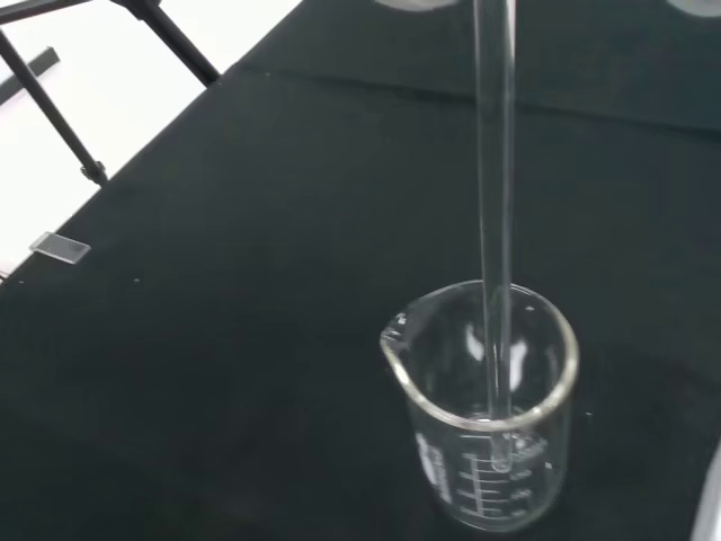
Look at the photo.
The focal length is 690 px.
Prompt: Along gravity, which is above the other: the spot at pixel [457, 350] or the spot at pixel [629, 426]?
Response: The spot at pixel [457, 350]

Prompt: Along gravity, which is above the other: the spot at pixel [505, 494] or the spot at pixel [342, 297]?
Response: The spot at pixel [505, 494]

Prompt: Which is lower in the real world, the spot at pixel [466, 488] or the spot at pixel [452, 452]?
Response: The spot at pixel [466, 488]

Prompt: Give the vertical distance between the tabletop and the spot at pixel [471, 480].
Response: 53 millimeters

